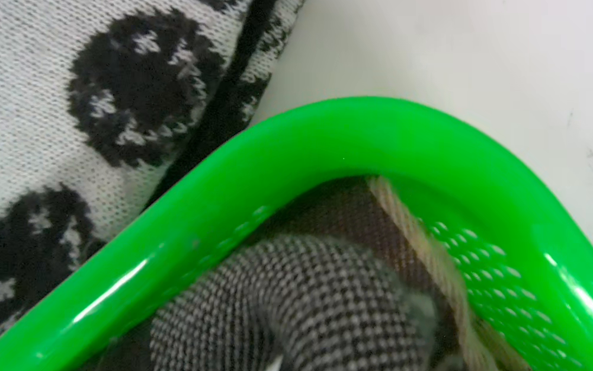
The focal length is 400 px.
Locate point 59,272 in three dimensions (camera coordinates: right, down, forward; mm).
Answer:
(-90, 29, 166)

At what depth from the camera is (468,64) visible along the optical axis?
0.191 metres

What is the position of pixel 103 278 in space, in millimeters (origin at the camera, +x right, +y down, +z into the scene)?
(-52, 23, 118)

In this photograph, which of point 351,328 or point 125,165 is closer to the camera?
point 351,328

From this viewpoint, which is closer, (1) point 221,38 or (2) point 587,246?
(2) point 587,246

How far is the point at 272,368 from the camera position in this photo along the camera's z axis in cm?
10.7

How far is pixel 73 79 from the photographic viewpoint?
0.159m

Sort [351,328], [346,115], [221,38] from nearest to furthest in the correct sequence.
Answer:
1. [351,328]
2. [346,115]
3. [221,38]

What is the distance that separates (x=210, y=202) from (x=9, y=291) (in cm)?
11.0

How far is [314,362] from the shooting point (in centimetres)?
7.5

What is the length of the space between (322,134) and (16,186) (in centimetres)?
13.3

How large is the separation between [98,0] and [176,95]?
0.157 feet

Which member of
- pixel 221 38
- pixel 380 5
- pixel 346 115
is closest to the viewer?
pixel 346 115

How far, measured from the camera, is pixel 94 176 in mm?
162

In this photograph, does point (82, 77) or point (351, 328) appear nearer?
point (351, 328)

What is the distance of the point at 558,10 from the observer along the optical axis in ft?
0.606

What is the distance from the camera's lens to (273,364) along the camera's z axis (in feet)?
0.342

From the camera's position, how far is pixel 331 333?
0.076 metres

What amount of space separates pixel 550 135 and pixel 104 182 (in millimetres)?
206

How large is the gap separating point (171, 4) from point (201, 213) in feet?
0.283

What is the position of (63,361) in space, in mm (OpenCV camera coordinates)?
(-62, 43, 119)

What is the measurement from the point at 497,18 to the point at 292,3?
4.13 inches

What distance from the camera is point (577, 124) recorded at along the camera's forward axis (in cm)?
19.1
